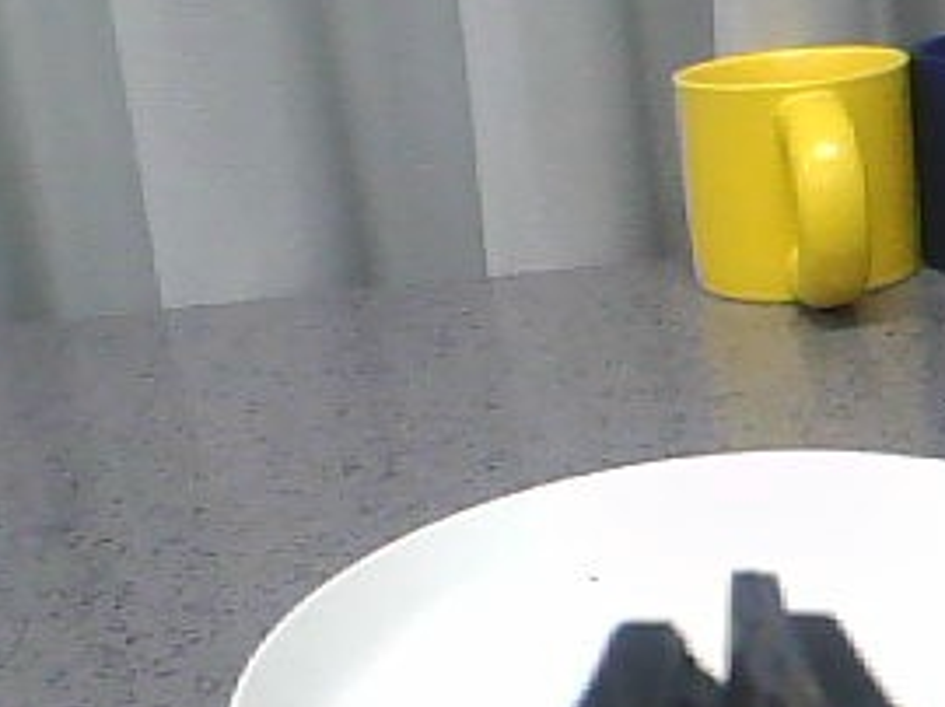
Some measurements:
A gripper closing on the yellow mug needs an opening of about 8 cm.
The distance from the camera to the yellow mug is 59 cm.
